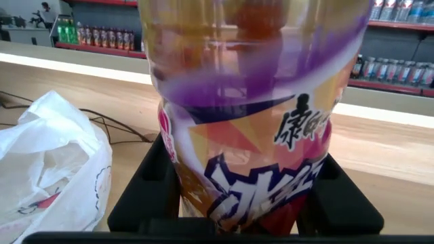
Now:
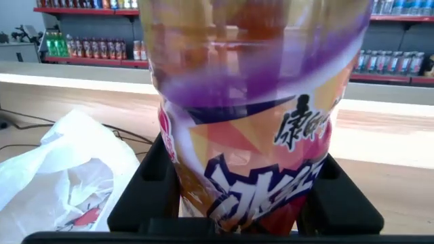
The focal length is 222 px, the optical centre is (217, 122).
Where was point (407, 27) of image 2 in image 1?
[422, 37]
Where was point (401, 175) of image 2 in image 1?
[388, 188]
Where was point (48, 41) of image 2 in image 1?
[59, 27]
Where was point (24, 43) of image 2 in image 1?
[39, 29]
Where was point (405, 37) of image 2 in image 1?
[419, 47]
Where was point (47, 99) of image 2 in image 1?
[37, 81]
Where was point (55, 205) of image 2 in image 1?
[23, 185]
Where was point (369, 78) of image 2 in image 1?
[378, 87]
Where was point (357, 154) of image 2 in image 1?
[344, 162]
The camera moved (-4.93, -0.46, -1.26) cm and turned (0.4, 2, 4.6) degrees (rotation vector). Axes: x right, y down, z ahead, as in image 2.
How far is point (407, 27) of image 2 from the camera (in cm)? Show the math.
Same point in image 1: (422, 37)
Lens distortion: small
Without the rotation = (422, 37) rotated by (-0.4, -2, -4.6) degrees = (400, 26)
Disparity in x = 400 - 407 = -7 px, too small to triangulate
Depth ≈ 156.2 cm
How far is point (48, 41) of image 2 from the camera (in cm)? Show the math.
Same point in image 1: (59, 27)
Lens distortion: small
Without the rotation = (59, 27) rotated by (-0.4, -2, -4.6) degrees = (40, 40)
Disparity in x = 40 - 48 = -8 px, too small to triangulate
Depth ≈ 165.3 cm
